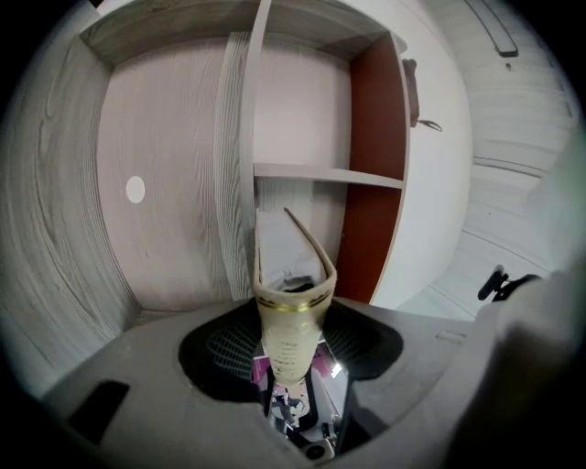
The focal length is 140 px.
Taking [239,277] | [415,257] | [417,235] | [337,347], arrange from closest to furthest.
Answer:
1. [337,347]
2. [239,277]
3. [417,235]
4. [415,257]

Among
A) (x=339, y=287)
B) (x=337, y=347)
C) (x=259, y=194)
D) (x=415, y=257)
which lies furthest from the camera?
(x=415, y=257)

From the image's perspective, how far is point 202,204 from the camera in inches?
8.40

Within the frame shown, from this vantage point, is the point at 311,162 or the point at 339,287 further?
the point at 339,287

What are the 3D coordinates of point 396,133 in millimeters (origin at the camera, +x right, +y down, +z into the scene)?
(155, -149, 152)

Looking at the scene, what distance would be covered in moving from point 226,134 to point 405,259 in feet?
2.35

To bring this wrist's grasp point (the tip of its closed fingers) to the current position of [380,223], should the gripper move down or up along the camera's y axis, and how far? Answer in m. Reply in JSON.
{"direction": "up", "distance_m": 0.067}

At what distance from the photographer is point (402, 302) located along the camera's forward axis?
691 millimetres

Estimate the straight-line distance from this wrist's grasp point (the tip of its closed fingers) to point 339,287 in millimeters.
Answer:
272

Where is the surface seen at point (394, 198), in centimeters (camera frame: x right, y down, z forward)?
(15.3, -5.2, 18.2)

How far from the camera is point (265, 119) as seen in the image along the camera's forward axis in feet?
0.65

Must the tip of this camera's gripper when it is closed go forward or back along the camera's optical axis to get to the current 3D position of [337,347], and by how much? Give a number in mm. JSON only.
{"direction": "back", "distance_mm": 37}

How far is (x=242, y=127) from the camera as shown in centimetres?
9.1

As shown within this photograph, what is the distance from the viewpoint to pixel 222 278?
10.61 inches

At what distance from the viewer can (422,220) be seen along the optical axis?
0.45 metres

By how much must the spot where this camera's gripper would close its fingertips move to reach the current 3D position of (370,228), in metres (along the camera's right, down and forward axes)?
(0.133, -0.060, 0.126)

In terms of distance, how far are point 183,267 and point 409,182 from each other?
655mm

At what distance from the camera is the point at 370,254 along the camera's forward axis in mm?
239

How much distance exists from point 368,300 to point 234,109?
0.42m

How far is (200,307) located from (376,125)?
536mm

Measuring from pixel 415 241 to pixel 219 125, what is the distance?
73.3 centimetres

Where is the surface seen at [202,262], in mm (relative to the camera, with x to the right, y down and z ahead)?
(-184, 62, 246)

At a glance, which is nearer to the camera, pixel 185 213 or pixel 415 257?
pixel 185 213

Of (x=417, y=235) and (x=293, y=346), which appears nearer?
(x=293, y=346)

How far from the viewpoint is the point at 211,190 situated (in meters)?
0.21

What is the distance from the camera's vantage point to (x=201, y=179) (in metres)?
0.20

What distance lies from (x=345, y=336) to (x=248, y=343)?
60mm
